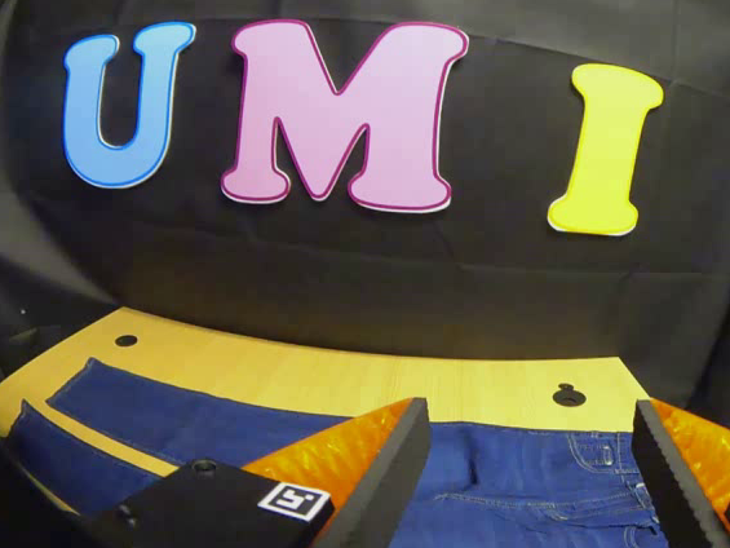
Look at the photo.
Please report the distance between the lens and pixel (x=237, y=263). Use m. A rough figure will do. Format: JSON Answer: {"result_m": 0.67}
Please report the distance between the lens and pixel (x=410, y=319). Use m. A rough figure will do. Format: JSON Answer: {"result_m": 0.68}
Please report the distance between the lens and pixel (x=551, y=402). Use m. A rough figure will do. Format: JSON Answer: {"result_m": 0.57}
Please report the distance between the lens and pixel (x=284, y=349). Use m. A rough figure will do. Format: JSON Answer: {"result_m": 0.74}
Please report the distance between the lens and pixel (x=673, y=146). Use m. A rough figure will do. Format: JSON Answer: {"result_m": 0.52}
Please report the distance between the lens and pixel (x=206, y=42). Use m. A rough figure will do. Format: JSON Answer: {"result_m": 0.54}
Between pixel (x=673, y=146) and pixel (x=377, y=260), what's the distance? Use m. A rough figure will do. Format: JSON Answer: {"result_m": 0.55}
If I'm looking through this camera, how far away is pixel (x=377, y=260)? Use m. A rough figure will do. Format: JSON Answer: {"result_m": 0.64}
